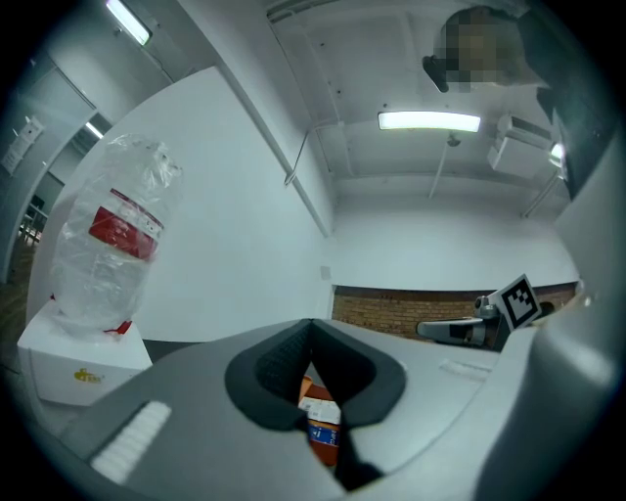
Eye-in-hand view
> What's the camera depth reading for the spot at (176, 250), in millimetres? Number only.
469
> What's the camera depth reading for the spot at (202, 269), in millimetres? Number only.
580
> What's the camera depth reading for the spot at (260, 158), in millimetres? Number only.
864
